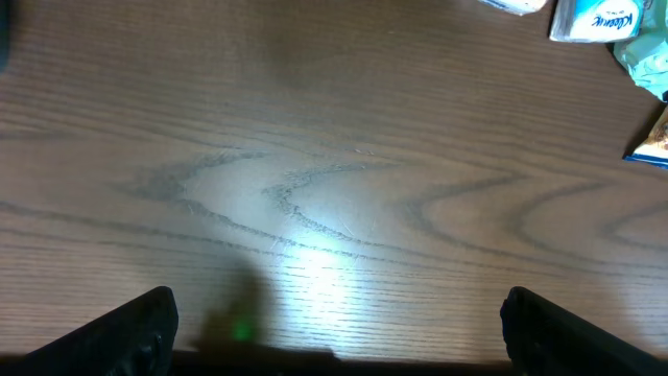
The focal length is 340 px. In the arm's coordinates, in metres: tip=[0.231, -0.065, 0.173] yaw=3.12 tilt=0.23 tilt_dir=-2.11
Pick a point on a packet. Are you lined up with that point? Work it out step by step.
Packet: pixel (590, 21)
Spot straight below the gripper: (308, 171)
Offset right in the image: about 0.193 m
Offset up in the image: about 0.111 m
Image right, in the arm's axes = (cos(yaw), sin(yaw)) = (cos(3.12), sin(3.12)) = (-1.000, 0.022)
Image up, in the arm's axes = (-sin(yaw), cos(yaw)) = (-0.022, -1.000)
Move = offset right * image right + offset up * image up = 0.193 * (-1.000, 0.022) + 0.111 * (-0.022, -1.000) = (-0.195, -0.107) m
Goal = tip + move = (0.231, -0.065) + (-0.195, -0.107) = (0.036, -0.172) m
Length of the move = sqrt((-0.195)^2 + (-0.107)^2) = 0.222 m
Lined up (within 0.02 m)? 0.222 >= 0.02, so no
